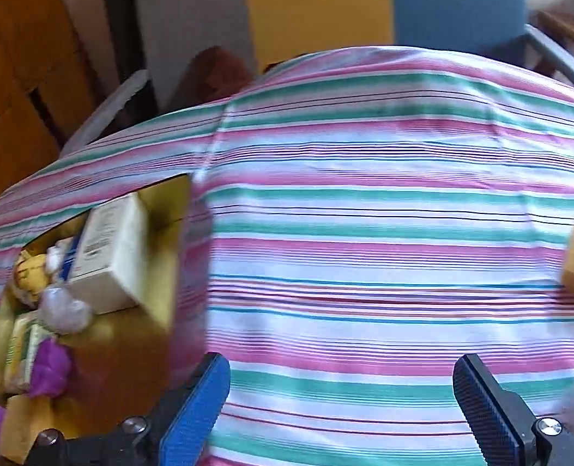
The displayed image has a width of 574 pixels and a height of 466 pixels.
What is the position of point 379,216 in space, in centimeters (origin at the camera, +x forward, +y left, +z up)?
(28.5, -8.0, 1.5)

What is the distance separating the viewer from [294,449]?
0.574 feet

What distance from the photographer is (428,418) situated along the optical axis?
0.169 meters

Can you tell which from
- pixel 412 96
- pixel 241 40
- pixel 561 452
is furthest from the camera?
pixel 241 40

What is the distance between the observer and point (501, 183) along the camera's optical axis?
27.9cm

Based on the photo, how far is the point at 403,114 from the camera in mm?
364

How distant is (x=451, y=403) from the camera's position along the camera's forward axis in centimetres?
17.1

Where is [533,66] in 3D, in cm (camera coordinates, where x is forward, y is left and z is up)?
(64.7, -64.1, 48.4)

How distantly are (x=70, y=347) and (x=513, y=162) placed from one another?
49.7cm

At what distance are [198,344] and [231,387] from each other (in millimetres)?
45

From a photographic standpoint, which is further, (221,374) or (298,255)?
(298,255)

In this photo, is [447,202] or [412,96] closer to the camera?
[447,202]

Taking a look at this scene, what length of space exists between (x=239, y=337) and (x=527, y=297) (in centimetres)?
22.1

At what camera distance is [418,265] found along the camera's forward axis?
24.4 centimetres

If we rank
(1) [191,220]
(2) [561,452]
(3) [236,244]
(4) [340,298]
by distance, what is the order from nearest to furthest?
(2) [561,452] → (4) [340,298] → (1) [191,220] → (3) [236,244]

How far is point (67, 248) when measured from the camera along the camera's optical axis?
31.7 cm

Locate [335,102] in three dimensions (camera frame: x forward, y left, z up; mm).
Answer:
(399, -56, 167)

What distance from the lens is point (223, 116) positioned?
45.7 cm

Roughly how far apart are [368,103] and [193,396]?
0.381 m

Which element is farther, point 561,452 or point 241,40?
point 241,40

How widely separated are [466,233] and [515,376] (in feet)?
0.420

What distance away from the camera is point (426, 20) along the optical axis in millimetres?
684

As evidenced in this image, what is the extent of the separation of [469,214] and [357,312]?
0.453 feet
